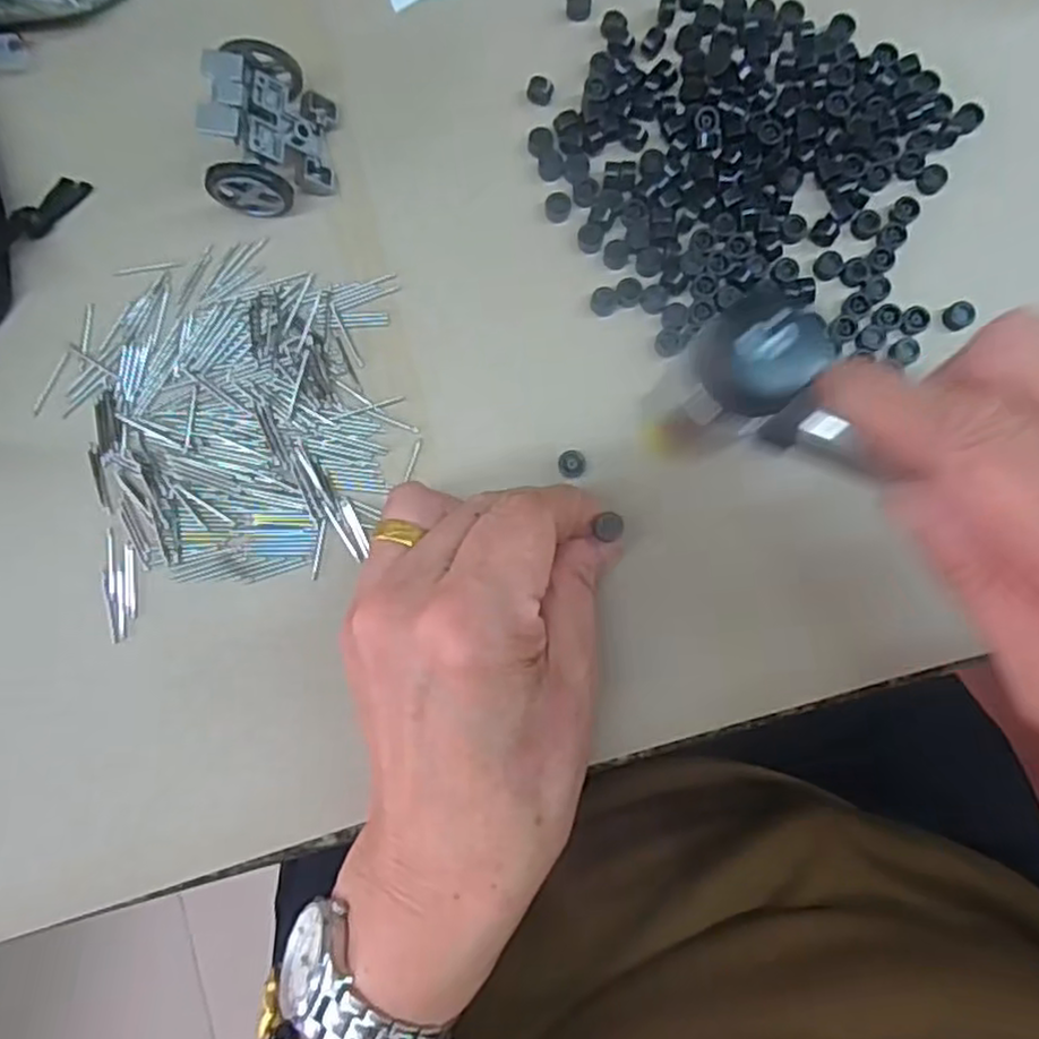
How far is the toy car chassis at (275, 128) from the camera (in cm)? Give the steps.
Endpoints: (265, 41), (265, 217)
True size ≈ 5.9 cm
Size in pixels = 217 - 41 = 176 px
Focal length ≈ 770 px
Distance from the camera = focal length * true size / size in pixels = 770 * 5.9 / 176 = 25.8 cm
